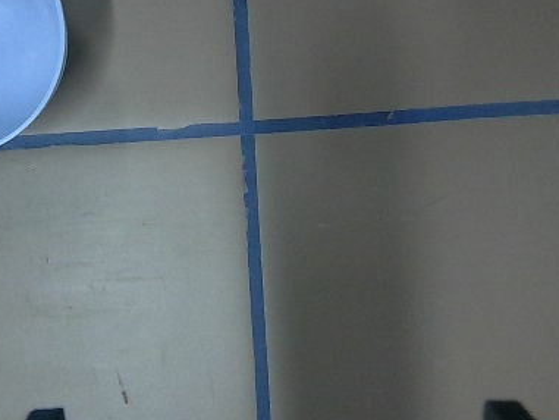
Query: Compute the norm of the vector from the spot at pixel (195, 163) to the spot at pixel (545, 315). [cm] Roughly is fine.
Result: about 27cm
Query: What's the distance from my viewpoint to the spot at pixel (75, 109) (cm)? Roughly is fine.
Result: about 47cm
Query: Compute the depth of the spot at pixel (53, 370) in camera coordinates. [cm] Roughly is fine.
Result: about 49cm
